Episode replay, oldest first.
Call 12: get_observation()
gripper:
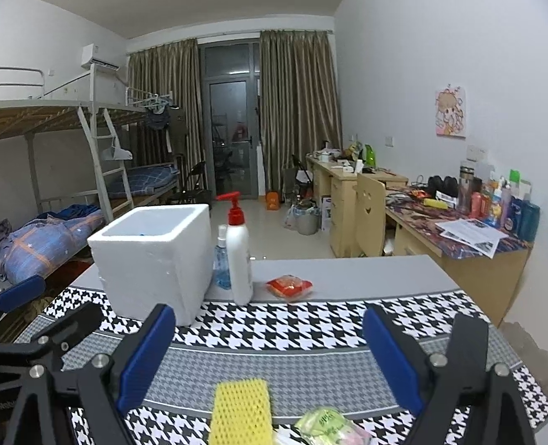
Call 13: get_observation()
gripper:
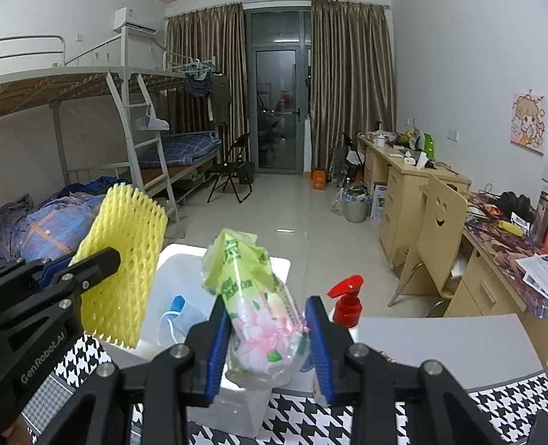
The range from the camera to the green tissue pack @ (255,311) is 0.10 m.
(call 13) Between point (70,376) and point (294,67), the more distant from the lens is point (294,67).
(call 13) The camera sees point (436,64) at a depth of 1.69 m.
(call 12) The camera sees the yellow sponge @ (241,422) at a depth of 0.21 m.
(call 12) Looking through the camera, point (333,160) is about 2.81 m away.
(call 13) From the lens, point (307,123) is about 3.52 m away.
